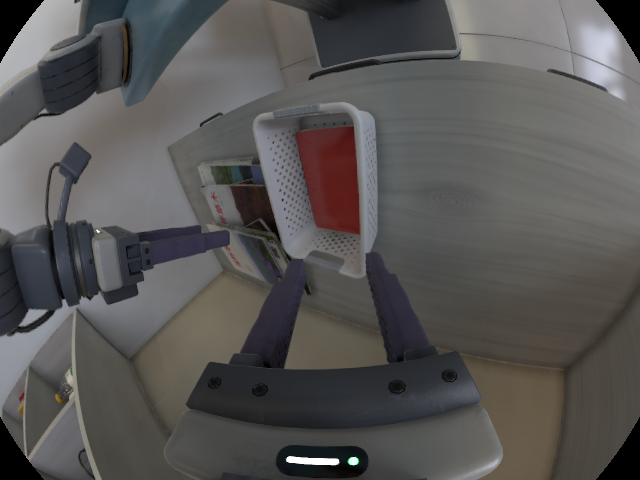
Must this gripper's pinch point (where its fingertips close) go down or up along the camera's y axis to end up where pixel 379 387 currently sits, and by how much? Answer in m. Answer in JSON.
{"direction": "down", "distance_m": 0.019}

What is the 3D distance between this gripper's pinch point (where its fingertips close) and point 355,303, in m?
0.402

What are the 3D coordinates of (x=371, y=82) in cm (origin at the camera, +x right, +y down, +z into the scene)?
(6.8, -20.8, 23.4)

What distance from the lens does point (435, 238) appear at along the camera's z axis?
31.8 centimetres

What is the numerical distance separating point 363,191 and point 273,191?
152 millimetres

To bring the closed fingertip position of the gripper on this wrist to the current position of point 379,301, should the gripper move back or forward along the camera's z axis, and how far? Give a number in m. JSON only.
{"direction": "back", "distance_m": 0.061}

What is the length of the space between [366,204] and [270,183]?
0.501ft

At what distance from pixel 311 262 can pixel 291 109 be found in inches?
9.46

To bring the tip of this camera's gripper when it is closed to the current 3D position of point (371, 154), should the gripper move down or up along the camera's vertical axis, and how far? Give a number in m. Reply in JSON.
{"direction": "up", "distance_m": 0.131}

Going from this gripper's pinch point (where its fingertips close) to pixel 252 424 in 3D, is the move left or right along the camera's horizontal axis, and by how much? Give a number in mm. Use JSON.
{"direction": "left", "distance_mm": 28}

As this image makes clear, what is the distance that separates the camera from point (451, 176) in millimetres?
252

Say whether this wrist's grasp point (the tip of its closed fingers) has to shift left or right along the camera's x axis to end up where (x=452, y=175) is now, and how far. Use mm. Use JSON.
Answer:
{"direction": "right", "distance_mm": 166}

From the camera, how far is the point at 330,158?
313 millimetres

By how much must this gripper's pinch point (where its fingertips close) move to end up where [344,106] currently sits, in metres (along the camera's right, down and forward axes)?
(0.013, -0.153, 0.026)

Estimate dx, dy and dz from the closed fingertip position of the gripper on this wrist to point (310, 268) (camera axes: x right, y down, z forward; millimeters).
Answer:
(-36, 52, 384)

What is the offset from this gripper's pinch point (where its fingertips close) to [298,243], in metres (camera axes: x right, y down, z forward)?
(-0.051, -0.013, 0.240)

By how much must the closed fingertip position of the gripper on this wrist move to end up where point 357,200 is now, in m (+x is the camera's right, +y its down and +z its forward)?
(0.046, -0.080, 0.165)

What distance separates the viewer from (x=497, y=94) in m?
0.156

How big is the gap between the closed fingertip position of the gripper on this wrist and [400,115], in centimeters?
21.9

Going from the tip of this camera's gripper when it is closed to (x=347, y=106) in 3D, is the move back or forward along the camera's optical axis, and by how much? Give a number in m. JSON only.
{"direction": "forward", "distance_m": 0.024}
